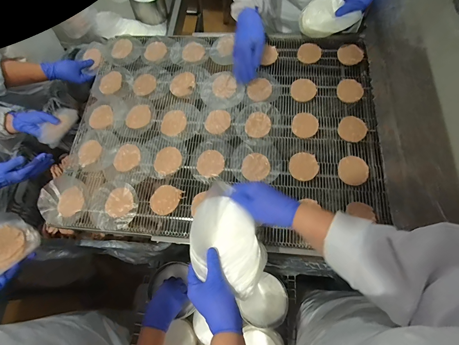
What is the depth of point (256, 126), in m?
0.67
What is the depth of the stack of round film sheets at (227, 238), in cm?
46.2
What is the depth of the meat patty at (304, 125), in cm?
66.4
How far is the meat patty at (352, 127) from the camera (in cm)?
64.1
